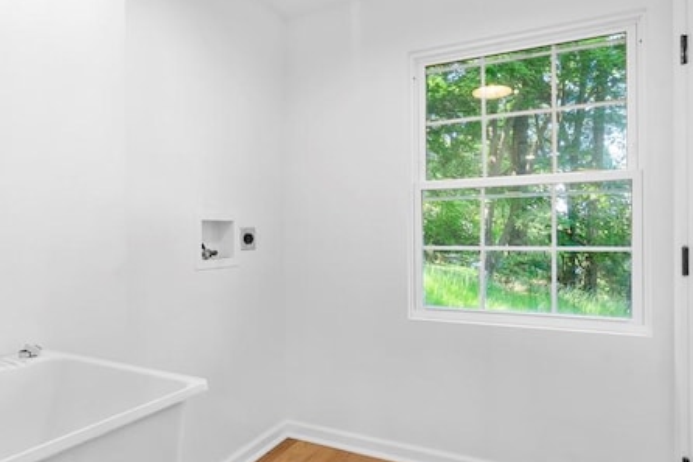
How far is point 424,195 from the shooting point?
2475mm

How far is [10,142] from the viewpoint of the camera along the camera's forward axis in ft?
4.40

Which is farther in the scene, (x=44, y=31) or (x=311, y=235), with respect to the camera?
(x=311, y=235)

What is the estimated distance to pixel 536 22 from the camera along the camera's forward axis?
2.20 meters

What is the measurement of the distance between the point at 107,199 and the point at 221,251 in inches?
31.6

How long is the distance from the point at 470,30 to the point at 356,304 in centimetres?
148

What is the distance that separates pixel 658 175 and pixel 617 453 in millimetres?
1175

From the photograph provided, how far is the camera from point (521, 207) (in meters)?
2.27

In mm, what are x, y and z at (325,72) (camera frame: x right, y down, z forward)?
(-116, -876, 2692)

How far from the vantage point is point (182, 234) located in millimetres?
2093

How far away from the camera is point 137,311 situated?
1873mm

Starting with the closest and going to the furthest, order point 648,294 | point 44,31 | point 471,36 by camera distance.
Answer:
point 44,31 → point 648,294 → point 471,36

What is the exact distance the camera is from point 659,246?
1.94 metres

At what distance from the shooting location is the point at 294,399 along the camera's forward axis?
8.99 feet

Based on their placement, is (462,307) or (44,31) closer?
(44,31)

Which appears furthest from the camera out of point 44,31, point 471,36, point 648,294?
point 471,36

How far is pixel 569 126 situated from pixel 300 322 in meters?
1.71

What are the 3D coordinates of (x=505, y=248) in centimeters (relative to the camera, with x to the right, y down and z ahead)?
(77, 9, 230)

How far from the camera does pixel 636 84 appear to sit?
2055 mm

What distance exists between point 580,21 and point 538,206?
815 millimetres

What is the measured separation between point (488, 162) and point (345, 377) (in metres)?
1.36

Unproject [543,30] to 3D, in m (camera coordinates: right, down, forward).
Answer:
(0.89, -0.90, 2.19)
